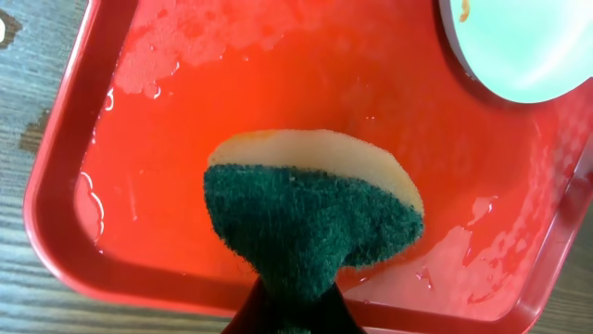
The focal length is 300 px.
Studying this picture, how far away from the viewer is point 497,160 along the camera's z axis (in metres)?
0.248

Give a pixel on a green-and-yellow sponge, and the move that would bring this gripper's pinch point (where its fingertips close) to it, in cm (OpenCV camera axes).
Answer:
(310, 209), offset (0.4, -2.4, -2.7)

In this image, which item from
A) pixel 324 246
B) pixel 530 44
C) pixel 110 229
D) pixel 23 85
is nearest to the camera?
pixel 324 246

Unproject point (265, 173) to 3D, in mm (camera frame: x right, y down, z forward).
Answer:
(-7, 1, 70)

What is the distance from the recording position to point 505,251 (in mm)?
274

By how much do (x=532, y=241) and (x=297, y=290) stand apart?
315mm

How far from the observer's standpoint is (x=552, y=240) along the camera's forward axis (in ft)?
0.959

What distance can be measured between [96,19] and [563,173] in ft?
1.243

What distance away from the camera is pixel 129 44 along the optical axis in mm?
143

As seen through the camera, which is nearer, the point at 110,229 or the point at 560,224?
the point at 110,229

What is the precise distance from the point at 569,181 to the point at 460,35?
0.699ft

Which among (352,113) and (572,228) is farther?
(572,228)

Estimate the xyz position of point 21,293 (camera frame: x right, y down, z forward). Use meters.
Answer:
(-0.136, 0.062, 0.147)

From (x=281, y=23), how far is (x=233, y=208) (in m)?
0.131

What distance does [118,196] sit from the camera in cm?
15.3

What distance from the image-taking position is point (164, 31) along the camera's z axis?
0.147 metres

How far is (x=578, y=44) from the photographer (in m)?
0.240

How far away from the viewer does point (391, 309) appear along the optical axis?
23.5cm
